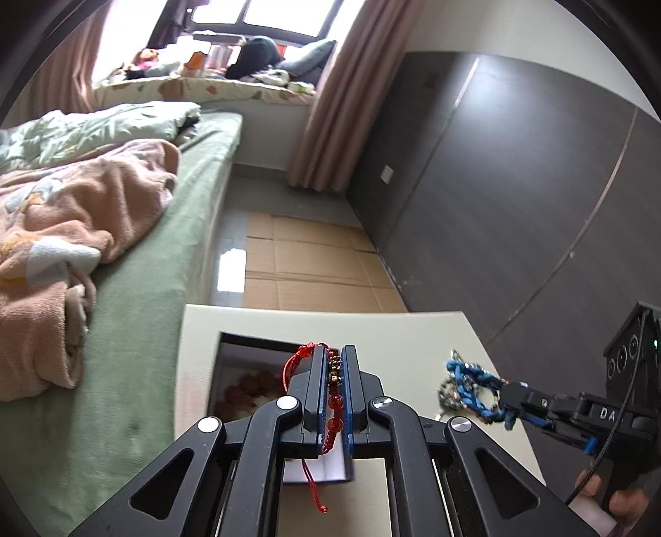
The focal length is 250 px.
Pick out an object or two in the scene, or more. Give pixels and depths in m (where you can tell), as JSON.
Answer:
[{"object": "black jewelry box", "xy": [248, 367], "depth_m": 0.212}, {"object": "floor", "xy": [306, 264], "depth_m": 1.086}, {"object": "blue braided bracelet", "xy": [472, 384]}, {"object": "red bead bracelet", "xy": [334, 407]}]

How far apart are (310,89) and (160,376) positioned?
5.358 ft

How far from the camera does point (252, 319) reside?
277 millimetres

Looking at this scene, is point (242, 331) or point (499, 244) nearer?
point (242, 331)

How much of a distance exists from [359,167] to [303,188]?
407 mm

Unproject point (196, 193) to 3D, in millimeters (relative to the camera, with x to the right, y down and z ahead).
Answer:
(-275, -190, 437)

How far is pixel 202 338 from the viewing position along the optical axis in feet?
0.77

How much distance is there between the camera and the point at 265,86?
112.5 cm

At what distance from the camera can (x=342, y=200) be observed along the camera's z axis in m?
1.69

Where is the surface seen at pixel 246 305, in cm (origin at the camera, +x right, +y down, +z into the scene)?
(-29.5, 6.1, 83.6)

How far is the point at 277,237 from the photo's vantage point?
1.16m

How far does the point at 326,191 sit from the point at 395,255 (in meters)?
0.81

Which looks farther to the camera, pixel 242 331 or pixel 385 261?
pixel 385 261

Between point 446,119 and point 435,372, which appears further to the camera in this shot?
point 446,119

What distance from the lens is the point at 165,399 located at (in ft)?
0.59

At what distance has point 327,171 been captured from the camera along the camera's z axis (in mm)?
1477

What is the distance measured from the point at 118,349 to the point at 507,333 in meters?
0.86

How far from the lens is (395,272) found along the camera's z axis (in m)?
1.18
